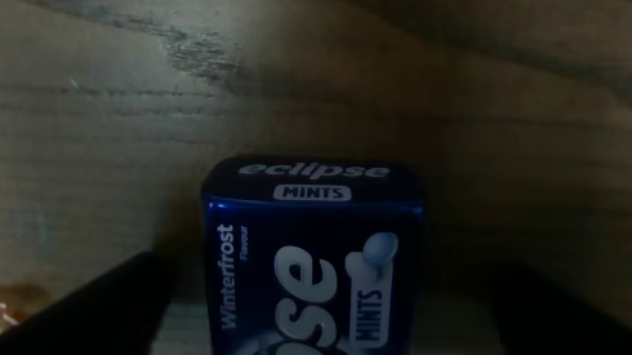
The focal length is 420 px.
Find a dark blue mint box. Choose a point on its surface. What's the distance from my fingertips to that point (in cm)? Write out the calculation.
Where the fingertips would meet: pixel (334, 256), depth ≈ 9.9 cm
Dark blue mint box: pixel (314, 221), depth ≈ 7.1 cm
Ahead = object depth - fingertip depth = 7.1 - 9.9 = -2.8 cm
Right of the fingertips ≈ -0.3 cm
Down from the fingertips ≈ -1.5 cm
Distance = √(ahead² + right² + down²) = √((-2.8)² + (-0.3)² + (-1.5)²) = 3.2 cm
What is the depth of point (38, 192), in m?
0.095
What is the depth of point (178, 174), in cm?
9.4
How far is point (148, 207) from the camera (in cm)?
9.6
